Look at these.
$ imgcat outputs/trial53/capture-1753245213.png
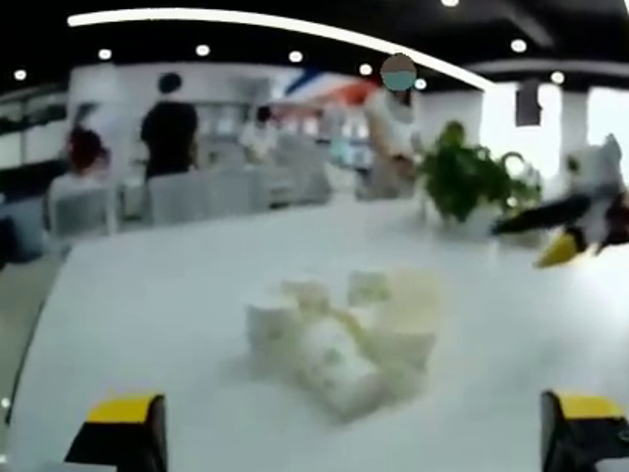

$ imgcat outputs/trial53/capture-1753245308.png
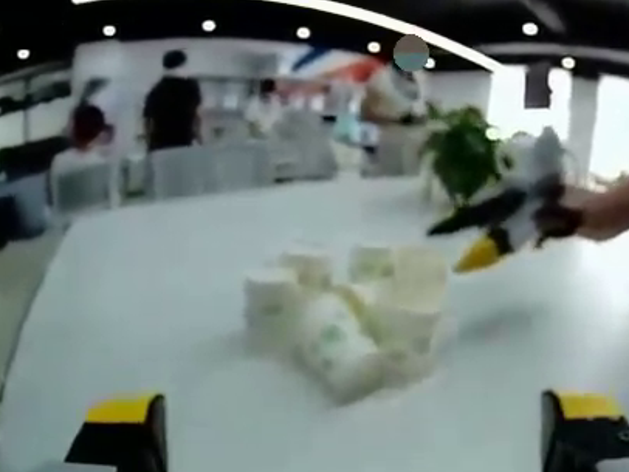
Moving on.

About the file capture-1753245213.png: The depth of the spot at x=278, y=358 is 33 cm.
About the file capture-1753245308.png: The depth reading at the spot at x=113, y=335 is 33 cm.
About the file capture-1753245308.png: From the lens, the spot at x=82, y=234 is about 69 cm away.
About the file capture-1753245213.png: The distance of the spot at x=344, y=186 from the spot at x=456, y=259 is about 231 cm.
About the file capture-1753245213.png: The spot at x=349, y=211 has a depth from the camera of 126 cm.
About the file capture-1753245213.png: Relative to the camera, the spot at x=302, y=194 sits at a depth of 266 cm.
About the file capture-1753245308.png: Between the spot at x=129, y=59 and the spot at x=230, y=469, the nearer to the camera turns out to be the spot at x=230, y=469.
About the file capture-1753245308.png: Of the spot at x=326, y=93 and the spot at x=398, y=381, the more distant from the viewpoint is the spot at x=326, y=93.
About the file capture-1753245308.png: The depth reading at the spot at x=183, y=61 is 216 cm.
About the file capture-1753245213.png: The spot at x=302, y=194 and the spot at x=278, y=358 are 238 cm apart.
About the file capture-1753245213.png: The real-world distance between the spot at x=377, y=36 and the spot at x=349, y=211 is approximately 422 cm.
